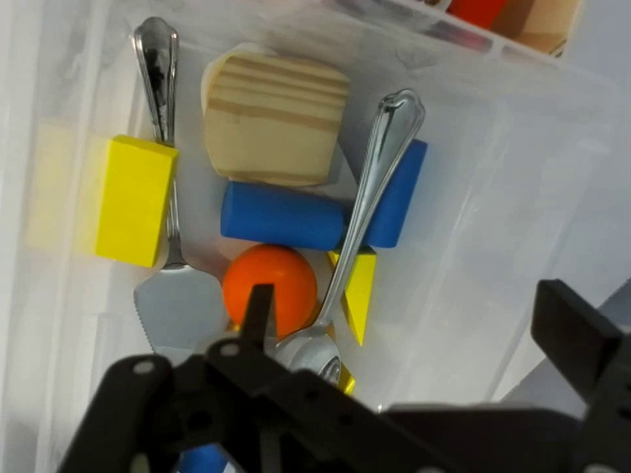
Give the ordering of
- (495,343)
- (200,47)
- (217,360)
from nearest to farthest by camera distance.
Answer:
1. (217,360)
2. (200,47)
3. (495,343)

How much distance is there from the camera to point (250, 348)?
11.6 cm

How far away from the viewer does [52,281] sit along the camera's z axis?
26.2 cm

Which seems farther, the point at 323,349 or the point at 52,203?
the point at 323,349

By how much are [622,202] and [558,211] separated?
0.201ft

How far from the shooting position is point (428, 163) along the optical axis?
0.306 m

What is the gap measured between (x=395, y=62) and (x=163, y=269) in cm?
17.4

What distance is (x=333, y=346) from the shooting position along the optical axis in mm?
313

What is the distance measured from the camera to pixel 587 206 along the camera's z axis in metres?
0.362

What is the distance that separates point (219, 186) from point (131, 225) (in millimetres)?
51

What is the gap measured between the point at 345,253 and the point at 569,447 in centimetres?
20.3

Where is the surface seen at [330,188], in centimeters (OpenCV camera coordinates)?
(0.9, -2.8, 27.8)

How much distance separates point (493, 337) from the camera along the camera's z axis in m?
0.389

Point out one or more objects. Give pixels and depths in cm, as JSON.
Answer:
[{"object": "yellow block", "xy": [136, 200], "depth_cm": 24.4}, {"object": "tote", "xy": [451, 282], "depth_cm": 35.1}, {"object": "metal server", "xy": [179, 312], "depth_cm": 27.8}, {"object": "blue cylindrical block", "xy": [282, 217], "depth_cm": 26.1}, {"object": "spoon", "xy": [376, 167], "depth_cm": 25.9}]

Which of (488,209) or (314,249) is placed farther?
(488,209)

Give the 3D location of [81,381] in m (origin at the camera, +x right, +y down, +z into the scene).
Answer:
(-0.142, 0.088, 0.292)

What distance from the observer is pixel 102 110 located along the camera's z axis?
0.236m

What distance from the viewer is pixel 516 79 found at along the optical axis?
29.8 cm
